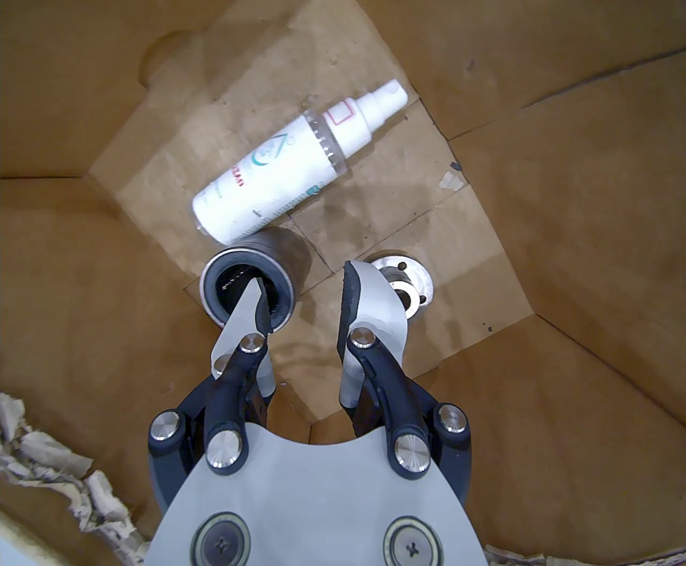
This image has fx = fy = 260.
Prompt: Of point column 51, row 285 and point column 299, row 370, which lies nearer to the camera?
Response: point column 51, row 285

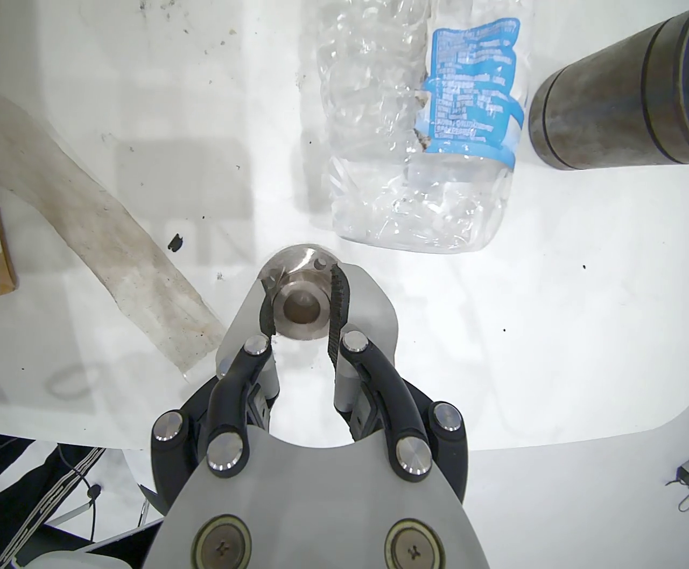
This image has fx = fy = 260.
Prompt: Of point column 267, row 216 and point column 361, row 512, which lies nearer to the camera?
Response: point column 361, row 512

